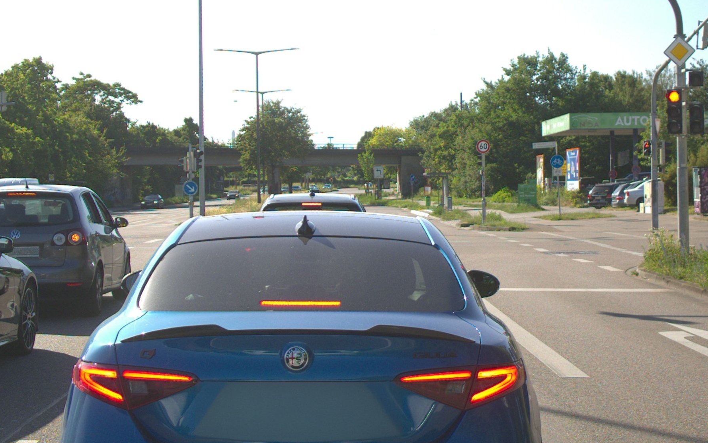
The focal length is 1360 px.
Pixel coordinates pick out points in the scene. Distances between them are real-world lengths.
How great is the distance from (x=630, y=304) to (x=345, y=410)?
1450 cm

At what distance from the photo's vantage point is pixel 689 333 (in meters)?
15.1

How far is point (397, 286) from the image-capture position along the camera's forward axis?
516 cm

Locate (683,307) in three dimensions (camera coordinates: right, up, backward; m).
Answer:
(4.46, -1.15, -18.47)

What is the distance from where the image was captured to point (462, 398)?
4.69m

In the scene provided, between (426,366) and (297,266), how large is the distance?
29.0 inches

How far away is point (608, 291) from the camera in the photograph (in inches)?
822

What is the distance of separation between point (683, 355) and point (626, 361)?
0.95m

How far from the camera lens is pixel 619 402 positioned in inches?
394

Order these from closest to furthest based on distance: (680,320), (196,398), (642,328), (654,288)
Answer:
(196,398) < (642,328) < (680,320) < (654,288)

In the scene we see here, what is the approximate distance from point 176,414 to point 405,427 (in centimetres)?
78

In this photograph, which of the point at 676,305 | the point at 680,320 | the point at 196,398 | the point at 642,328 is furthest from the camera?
the point at 676,305

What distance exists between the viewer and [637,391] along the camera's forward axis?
34.9 ft

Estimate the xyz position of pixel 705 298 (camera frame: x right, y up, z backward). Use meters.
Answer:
(5.09, -1.11, -19.78)

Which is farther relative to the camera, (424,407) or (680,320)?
(680,320)

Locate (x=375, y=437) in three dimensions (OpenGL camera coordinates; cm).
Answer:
(7, -72, -458)

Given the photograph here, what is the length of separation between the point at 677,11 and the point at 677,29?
38 cm

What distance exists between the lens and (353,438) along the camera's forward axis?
4.59 m

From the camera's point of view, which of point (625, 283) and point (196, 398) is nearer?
point (196, 398)

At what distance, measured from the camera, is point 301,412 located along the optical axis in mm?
4595

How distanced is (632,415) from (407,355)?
523 centimetres

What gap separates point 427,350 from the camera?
4550mm
